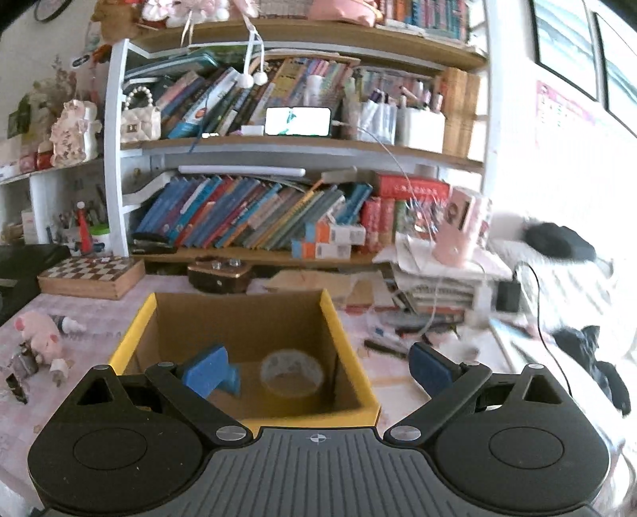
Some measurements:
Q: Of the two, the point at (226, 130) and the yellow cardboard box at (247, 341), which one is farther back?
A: the point at (226, 130)
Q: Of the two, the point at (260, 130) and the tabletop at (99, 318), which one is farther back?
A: the point at (260, 130)
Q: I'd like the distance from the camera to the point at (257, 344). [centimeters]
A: 41.2 cm
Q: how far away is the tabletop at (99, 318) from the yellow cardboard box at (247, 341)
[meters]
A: 0.345 m
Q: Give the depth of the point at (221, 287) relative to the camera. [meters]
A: 0.599 m
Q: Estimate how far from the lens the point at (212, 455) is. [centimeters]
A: 4.8 cm
